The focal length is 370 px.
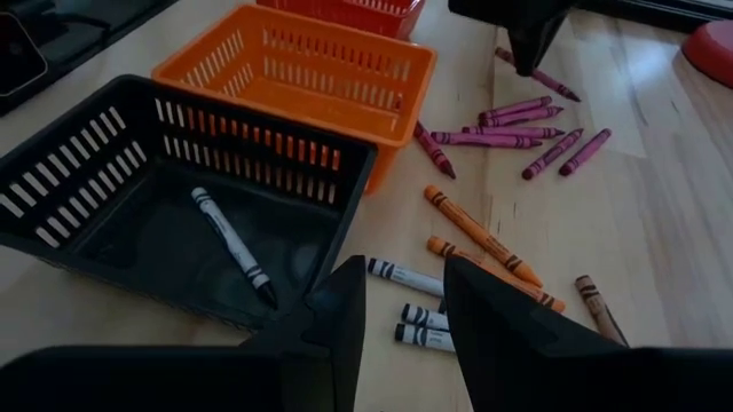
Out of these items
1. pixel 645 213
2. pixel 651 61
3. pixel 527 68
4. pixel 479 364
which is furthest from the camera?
pixel 651 61

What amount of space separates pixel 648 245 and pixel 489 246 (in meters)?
0.118

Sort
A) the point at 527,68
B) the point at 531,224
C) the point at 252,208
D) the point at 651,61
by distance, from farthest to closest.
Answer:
the point at 651,61 → the point at 527,68 → the point at 531,224 → the point at 252,208

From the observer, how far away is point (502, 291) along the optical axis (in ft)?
0.260

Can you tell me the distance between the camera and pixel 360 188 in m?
0.182

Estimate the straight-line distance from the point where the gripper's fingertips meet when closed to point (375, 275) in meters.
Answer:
0.103

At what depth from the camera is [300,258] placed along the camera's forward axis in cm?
21.0

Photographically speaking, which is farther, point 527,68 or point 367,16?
point 527,68

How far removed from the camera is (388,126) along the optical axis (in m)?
0.293

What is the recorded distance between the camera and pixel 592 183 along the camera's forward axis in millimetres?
282

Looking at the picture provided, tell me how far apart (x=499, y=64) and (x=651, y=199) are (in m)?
0.191

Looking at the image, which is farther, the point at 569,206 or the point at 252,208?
the point at 569,206

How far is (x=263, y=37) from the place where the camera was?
28.6cm

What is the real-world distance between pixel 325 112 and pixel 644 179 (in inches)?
10.18

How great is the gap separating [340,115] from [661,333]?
0.829 ft

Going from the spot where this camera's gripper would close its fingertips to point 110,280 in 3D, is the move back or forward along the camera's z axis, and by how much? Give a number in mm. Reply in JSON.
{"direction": "forward", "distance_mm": 26}

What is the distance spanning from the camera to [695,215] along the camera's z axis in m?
0.275

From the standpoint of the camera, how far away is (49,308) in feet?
0.581

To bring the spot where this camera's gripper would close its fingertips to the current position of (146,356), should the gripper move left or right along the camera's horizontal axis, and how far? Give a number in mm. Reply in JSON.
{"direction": "left", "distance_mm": 32}

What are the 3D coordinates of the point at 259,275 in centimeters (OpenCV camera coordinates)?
(-5.7, 3.5, 19.2)

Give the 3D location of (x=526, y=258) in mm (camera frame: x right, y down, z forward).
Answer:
(97, 32, 231)

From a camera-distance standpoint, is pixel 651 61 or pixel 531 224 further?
pixel 651 61

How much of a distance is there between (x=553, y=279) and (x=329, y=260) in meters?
0.146

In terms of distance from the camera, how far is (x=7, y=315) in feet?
0.567

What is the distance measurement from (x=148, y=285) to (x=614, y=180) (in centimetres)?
31.6

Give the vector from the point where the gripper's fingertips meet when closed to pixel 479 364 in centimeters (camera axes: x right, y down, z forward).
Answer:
(1.3, 1.5, -3.0)

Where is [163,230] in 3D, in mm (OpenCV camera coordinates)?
(-117, 13, 209)
